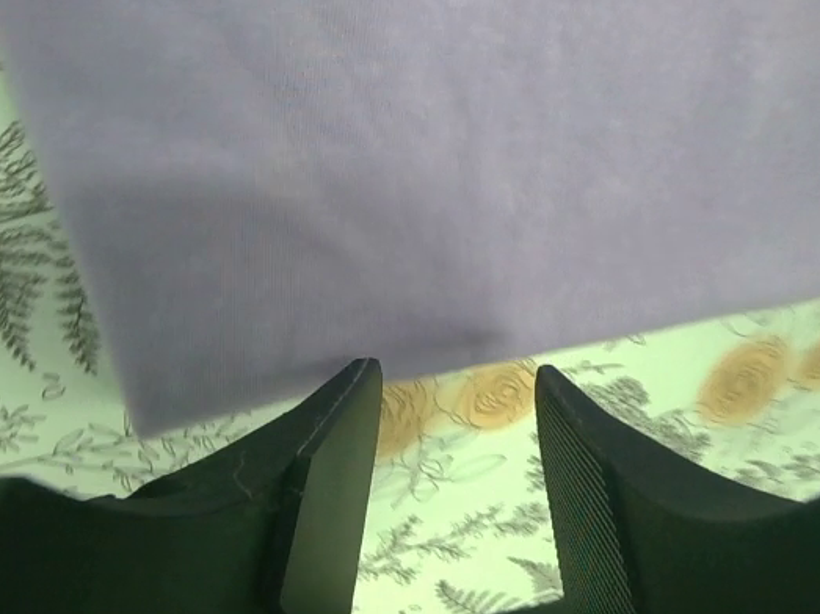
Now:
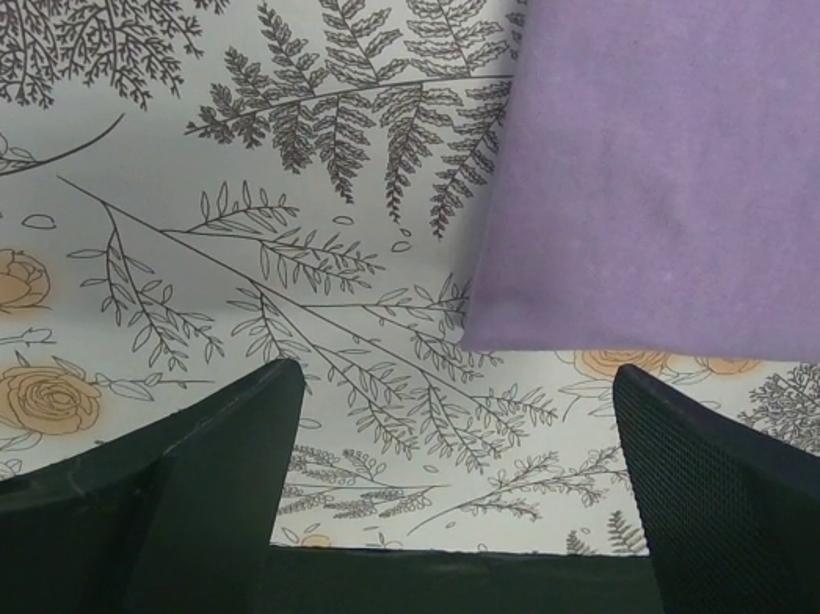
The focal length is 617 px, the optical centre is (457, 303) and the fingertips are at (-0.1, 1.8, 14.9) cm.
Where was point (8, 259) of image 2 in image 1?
out of view
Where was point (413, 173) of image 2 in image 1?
[28, 317]
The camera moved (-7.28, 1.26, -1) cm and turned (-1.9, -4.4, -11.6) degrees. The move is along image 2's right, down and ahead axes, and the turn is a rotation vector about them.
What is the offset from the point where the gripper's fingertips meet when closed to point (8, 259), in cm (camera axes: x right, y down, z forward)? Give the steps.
Match in image 1: out of view, so can't triangulate
Depth ≈ 14.9 cm
Right of the camera ≈ -11.0 cm
Down from the camera ≈ -1.1 cm
From the fingertips = (right, down, depth) − fingertips = (-11.0, -1.1, 14.9) − (-0.1, 1.8, 14.9) = (-10.9, -2.9, 0.0) cm
Is that point where the fingertips would close? no
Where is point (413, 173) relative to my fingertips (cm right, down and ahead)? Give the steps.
Match in image 1: (28, 317)
Lens distortion: small
With the camera's turn undone = (28, 317) rotated by (1.9, 4.4, 11.6) degrees = (101, 219)
Shift in x = 101 − 413 = -312 px
Pixels from centre = 101 − 457 = -356 px
Depth = (focal length × move right − pixels from centre × move ahead) / shift = (617 × (-7.28) − (-356) × (-1)) / (-312) = (-4491.76 − 356) / (-312) = -4847.76 / (-312) = 15.5 cm
Right of the camera = (x − centre x) × depth / focal length = (413 − 457) × 15.5 / 617 = -1.1 cm
Down from the camera = (y − centre y) × depth / focal length = (173 − 303) × 15.5 / 617 = -3.3 cm
From the fingertips = (right, down, depth) − fingertips = (-1.1, -3.3, 15.5) − (-0.1, 1.8, 14.9) = (-1.0, -5.1, 0.6) cm
Is that point where the fingertips would close? no
